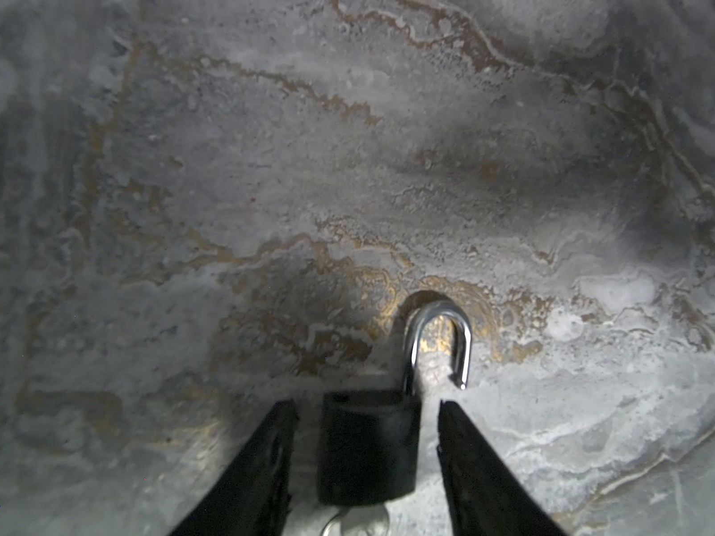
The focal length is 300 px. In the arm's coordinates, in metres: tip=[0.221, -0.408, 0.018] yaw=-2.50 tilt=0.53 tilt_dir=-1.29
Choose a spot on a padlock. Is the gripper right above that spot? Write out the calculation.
Padlock: pixel (370, 421)
Spot straight below the gripper: (365, 424)
Error right in the picture ≈ 0.000 m
Error up in the picture ≈ 0.002 m
Picture right, in the arm's axes = (cos(yaw), sin(yaw)) = (cos(-2.50), sin(-2.50)) = (-0.801, -0.598)
Picture up, in the arm's axes = (-sin(yaw), cos(yaw)) = (0.598, -0.801)
Move = error right * picture right + error up * picture up = 0.000 * (-0.801, -0.598) + 0.002 * (0.598, -0.801) = (0.001, -0.002) m
New position = tip + move = (0.221, -0.408) + (0.001, -0.002) = (0.222, -0.410) m
Distance to move = sqrt(0.001^2 + (-0.002)^2) = 0.002 m
Lined up (within 0.02 m)? 0.002 < 0.02, so yes
